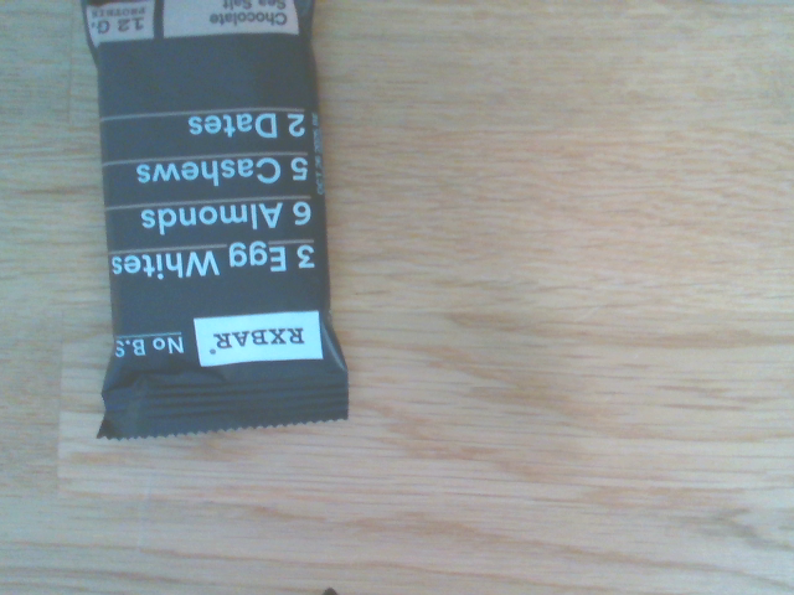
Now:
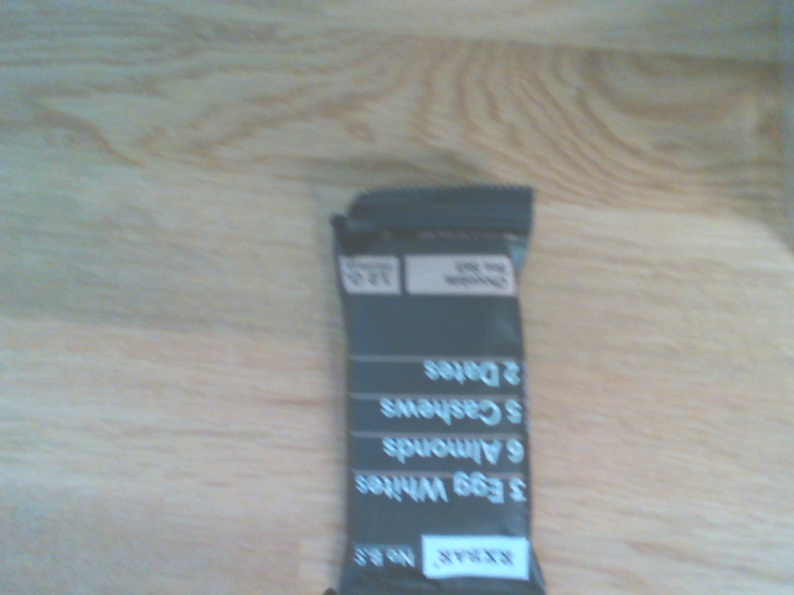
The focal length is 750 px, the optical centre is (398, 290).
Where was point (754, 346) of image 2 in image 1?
[594, 84]
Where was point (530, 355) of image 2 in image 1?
[333, 117]
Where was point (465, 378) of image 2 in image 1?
[236, 130]
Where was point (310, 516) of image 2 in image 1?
[76, 322]
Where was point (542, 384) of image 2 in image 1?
[346, 150]
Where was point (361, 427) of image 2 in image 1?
[115, 200]
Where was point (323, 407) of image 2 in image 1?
[84, 194]
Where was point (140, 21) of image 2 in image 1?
out of view
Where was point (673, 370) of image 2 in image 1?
[499, 120]
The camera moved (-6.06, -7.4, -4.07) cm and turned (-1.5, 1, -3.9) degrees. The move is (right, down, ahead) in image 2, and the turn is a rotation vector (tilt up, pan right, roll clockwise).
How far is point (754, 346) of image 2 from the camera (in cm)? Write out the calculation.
Same point in image 1: (594, 84)
Lens distortion: small
With the camera's turn undone = (594, 84) rotated by (1.5, -1, 3.9) degrees = (596, 77)
Shift in y = 77 − 346 = -269 px
Pixels from centre = 77 − 290 = -213 px
Depth = (focal length × move down − pixels from centre × move ahead) / shift = (750 × (-7.4) − (-213) × (-4.07)) / (-269) = (-5550 − 866.91) / (-269) = -6416.91 / (-269) = 23.9 cm
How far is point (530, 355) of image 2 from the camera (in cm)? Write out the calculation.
Same point in image 1: (333, 117)
Lens distortion: small
With the camera's turn undone = (333, 117) rotated by (1.5, -1, 3.9) degrees = (332, 91)
Shift in y = 91 − 355 = -264 px
Pixels from centre = 91 − 290 = -199 px
Depth = (focal length × move down − pixels from centre × move ahead) / shift = (750 × (-7.4) − (-199) × (-4.07)) / (-264) = (-5550 − 809.93) / (-264) = -6359.93 / (-264) = 24.1 cm
